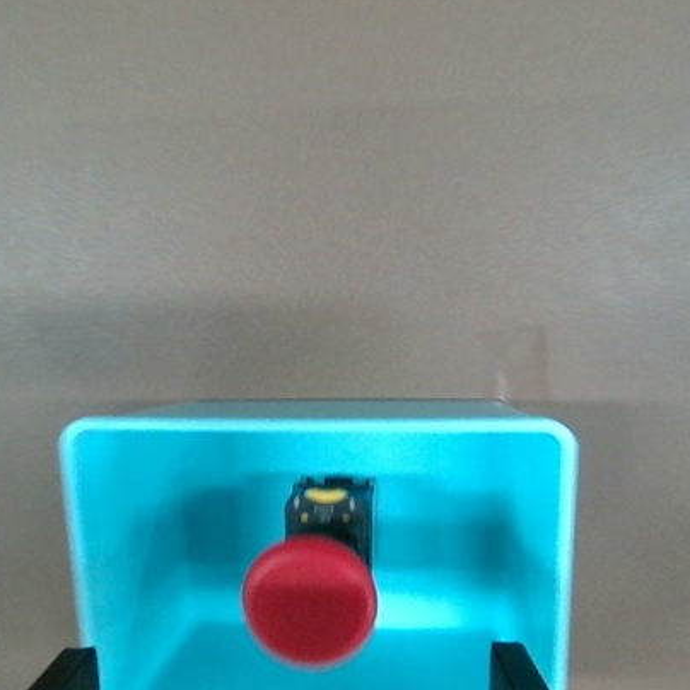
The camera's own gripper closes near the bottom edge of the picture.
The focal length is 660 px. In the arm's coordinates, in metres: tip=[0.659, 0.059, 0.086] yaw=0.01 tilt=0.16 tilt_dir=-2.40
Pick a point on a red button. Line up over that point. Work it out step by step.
Red button: pixel (309, 600)
Going straight down, the gripper lands at: (310, 623)
Gap right in the picture ~ 0.000 m
Gap up in the picture ~ 0.007 m
Picture right, in the arm's axes = (cos(yaw), sin(yaw)) = (cos(0.01), sin(0.01)) = (1.000, 0.010)
Picture up, in the arm's axes = (-sin(yaw), cos(yaw)) = (-0.010, 1.000)
Move = gap right * picture right + gap up * picture up = 0.000 * (1.000, 0.010) + 0.007 * (-0.010, 1.000) = (0.000, 0.007) m
Goal = tip + move = (0.659, 0.059) + (0.000, 0.007) = (0.659, 0.066) m
Length of the move = sqrt(0.000**2 + 0.007**2) = 0.007 m
Already lined up (within 0.02 m)? 0.007 < 0.02, so yes
